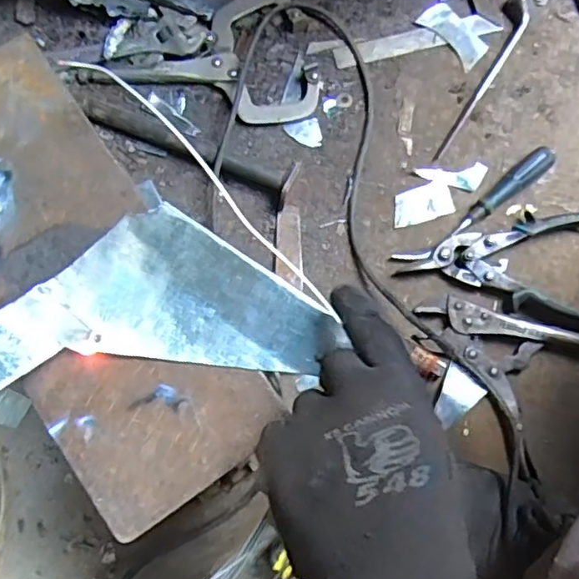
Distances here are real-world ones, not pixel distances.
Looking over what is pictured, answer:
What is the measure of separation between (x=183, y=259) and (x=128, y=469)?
0.431 ft

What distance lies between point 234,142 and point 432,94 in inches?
9.58

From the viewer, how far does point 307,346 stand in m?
0.364

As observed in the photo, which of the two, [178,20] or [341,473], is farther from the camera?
[178,20]

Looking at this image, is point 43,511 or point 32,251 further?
point 43,511

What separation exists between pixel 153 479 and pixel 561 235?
1.692 ft

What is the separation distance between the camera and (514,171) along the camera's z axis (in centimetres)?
63.7

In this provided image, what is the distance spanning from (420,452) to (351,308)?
0.090 metres

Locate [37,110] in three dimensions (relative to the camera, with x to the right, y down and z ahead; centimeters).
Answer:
(-16.8, -11.9, 39.3)

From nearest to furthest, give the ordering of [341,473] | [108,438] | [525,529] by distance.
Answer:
[341,473] < [108,438] < [525,529]

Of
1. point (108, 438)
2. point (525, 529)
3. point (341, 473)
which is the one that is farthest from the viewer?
point (525, 529)

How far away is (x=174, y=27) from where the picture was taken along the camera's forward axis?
25.50 inches

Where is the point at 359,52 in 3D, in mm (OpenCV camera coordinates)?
(83, -282, 679)

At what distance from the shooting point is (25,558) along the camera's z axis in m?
0.588

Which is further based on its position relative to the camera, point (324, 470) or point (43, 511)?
point (43, 511)

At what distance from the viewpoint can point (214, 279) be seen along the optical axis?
37.1 cm

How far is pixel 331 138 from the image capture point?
0.662 meters

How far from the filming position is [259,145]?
2.156 feet

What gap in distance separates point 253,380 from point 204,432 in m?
0.043

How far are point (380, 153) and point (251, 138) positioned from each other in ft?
0.490

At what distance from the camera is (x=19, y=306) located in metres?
0.358

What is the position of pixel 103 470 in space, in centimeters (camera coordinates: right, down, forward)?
(-11.1, 10.8, 35.5)

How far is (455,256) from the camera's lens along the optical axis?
62.1 cm
